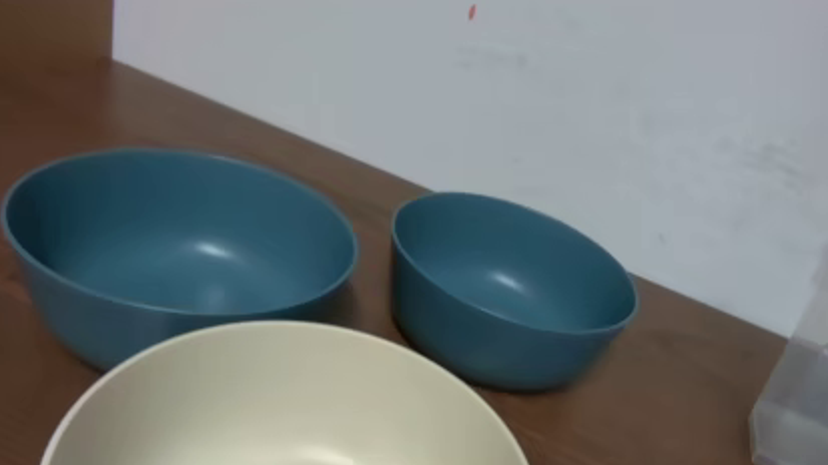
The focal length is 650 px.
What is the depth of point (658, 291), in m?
0.60
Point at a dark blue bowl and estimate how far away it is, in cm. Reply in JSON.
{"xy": [175, 243], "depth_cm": 40.3}
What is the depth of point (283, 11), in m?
0.59
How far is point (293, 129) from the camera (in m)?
0.64
